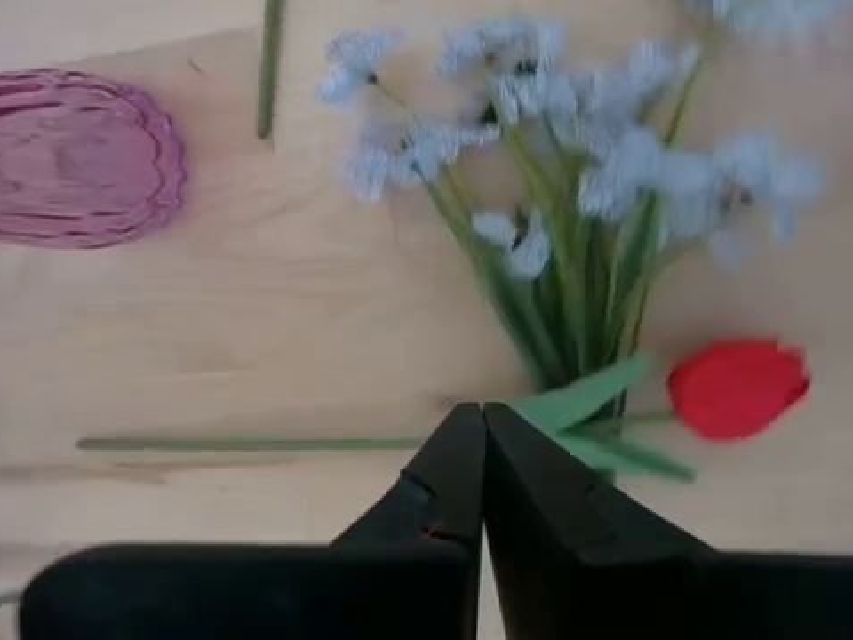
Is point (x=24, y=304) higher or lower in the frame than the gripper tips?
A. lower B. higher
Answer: B
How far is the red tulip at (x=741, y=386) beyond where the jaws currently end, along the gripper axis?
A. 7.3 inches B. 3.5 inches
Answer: B
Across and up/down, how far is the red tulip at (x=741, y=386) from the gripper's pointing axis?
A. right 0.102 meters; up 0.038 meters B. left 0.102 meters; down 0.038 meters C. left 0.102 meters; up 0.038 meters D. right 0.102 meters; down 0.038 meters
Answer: D
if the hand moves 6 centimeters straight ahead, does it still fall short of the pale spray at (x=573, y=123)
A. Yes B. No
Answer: A
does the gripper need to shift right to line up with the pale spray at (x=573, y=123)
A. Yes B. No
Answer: A
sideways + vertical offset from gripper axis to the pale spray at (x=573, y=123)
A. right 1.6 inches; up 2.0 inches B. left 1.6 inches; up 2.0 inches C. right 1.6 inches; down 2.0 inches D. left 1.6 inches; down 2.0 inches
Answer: A
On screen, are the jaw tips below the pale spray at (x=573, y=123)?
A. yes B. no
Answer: A
